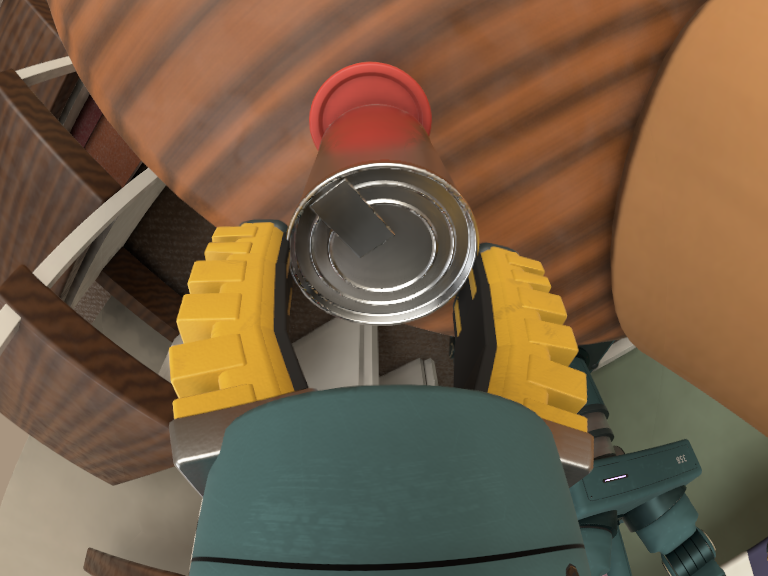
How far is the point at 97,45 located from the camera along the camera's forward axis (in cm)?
17.7

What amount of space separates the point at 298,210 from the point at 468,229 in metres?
0.053

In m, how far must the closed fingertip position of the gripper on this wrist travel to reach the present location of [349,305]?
0.017

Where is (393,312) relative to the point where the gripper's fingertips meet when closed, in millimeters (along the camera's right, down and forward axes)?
(5, 10, 14)

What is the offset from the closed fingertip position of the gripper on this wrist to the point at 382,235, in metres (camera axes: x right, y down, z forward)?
(0.001, -0.015, -0.009)

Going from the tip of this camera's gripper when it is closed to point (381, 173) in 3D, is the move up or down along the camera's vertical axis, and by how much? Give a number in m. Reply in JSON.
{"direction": "up", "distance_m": 0.032}

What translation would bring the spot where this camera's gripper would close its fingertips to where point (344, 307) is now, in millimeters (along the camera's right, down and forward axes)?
(-13, 8, 12)

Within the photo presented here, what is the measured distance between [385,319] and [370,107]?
103 millimetres

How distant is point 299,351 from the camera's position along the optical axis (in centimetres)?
142.4

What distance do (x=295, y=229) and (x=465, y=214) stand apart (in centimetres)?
5.3

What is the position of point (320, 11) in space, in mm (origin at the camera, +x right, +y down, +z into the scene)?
(-43, -188, 192)

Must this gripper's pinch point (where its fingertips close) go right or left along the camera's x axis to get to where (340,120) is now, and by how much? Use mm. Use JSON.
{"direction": "left", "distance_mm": 19}

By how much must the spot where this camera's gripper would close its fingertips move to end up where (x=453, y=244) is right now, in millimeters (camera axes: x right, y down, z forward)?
(24, -13, -4)

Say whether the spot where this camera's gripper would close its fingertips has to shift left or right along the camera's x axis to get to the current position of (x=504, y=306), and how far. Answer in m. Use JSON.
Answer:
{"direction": "right", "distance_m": 0.034}

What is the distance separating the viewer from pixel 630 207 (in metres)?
0.258

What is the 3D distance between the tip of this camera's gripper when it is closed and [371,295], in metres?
0.010

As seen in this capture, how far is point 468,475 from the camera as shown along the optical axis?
0.121ft

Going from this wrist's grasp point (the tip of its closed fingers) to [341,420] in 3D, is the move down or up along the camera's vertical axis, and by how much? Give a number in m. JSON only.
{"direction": "down", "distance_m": 0.017}

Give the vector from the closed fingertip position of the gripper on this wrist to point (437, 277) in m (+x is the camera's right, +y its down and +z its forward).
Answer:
(0.020, -0.003, 0.005)

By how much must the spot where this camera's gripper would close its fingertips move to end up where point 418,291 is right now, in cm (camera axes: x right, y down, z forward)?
(1.4, 0.2, 0.8)
